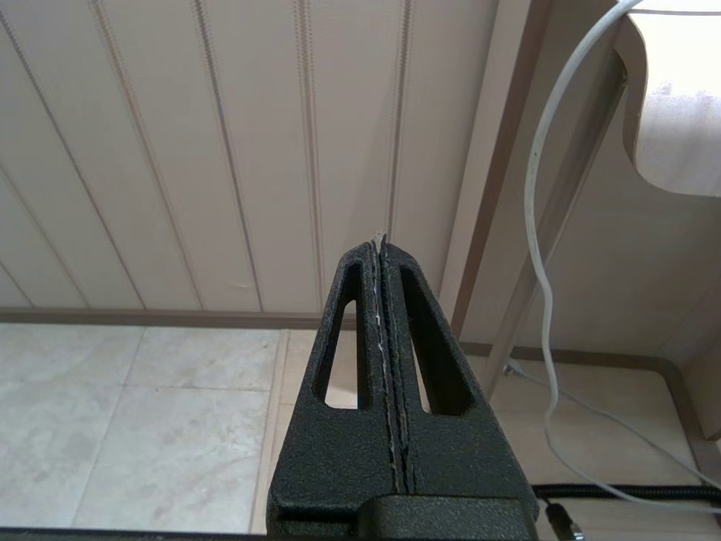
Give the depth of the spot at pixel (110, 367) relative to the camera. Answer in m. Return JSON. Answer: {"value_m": 0.884}
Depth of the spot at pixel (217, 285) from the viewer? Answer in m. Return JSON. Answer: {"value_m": 0.886}
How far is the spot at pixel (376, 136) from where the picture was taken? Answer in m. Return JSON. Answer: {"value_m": 0.667}
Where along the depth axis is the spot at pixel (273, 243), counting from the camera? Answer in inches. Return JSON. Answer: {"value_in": 32.0}
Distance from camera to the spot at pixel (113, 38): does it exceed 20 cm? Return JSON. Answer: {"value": true}
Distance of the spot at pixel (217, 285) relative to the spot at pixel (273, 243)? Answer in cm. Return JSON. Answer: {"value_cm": 15.7}
